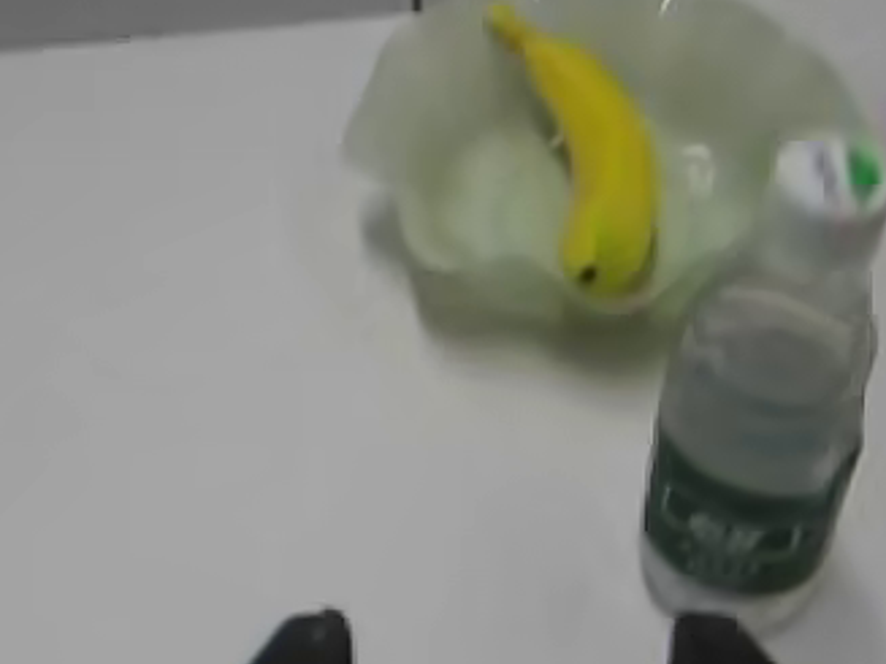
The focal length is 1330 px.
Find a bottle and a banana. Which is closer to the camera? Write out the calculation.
Bottle: at (757, 448), depth ≈ 37.3 cm
Banana: at (605, 239), depth ≈ 49.2 cm
Comparison: 37.3 < 49.2
Closer to the camera: bottle
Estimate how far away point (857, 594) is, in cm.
45.0
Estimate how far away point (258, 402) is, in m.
0.51
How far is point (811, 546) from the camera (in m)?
0.41
